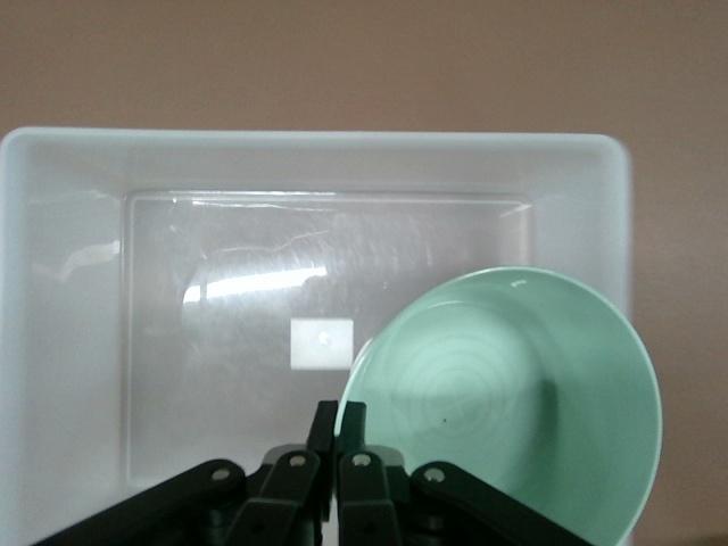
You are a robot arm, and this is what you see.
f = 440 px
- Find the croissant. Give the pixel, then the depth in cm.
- There isn't a croissant in this view.
- How far from the camera would you say the mint-green bowl @ x=512, y=399 is?
- 19.6 cm from the camera.
- please estimate depth for point x=189, y=124
- Close to 32.2 cm.
